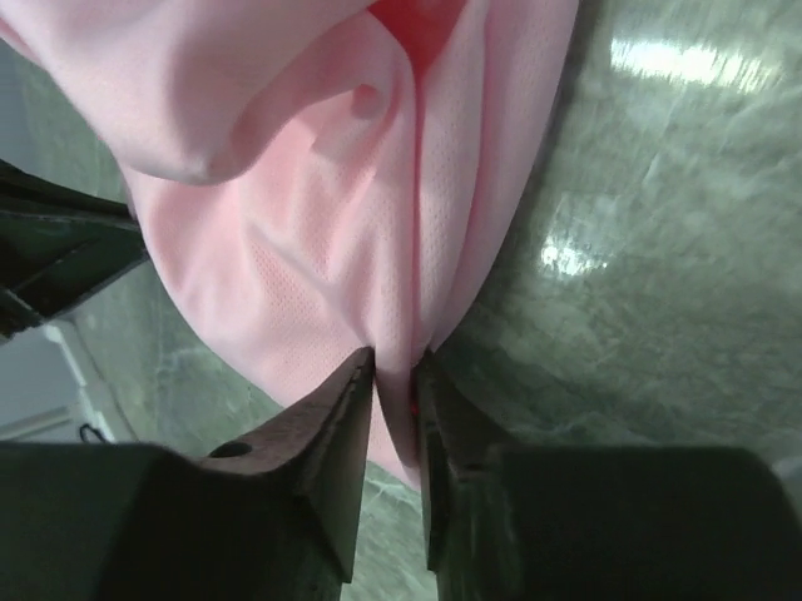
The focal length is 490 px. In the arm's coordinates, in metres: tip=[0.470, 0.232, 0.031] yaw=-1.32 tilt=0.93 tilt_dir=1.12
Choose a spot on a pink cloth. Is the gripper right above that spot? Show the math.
Pink cloth: at (323, 155)
Going straight down, the gripper lands at: (421, 347)
Gap right in the image: about -0.009 m
Gap up in the image: about 0.059 m
Image right, in the arm's axes = (cos(yaw), sin(yaw)) = (cos(-1.32), sin(-1.32)) = (0.248, -0.969)
Image up, in the arm's axes = (-sin(yaw), cos(yaw)) = (0.969, 0.248)
Move = gap right * image right + gap up * image up = -0.009 * (0.248, -0.969) + 0.059 * (0.969, 0.248) = (0.055, 0.023) m
New position = tip + move = (0.470, 0.232) + (0.055, 0.023) = (0.525, 0.255) m
Distance to move = sqrt(0.055^2 + 0.023^2) = 0.060 m
Lined up (within 0.02 m)? 0.060 >= 0.02, so no
